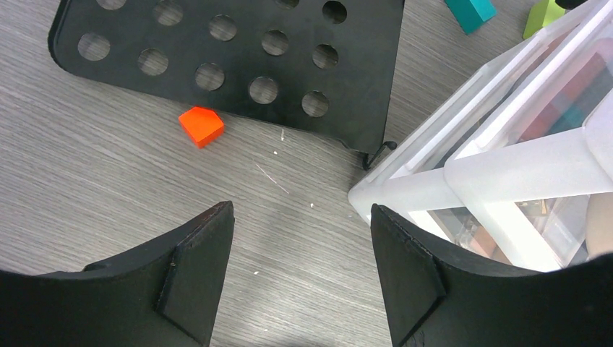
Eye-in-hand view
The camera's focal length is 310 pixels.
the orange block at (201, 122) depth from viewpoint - 0.238 metres
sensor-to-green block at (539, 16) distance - 0.358 metres
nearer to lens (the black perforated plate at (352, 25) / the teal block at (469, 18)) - the black perforated plate
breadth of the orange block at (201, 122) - 0.026 metres
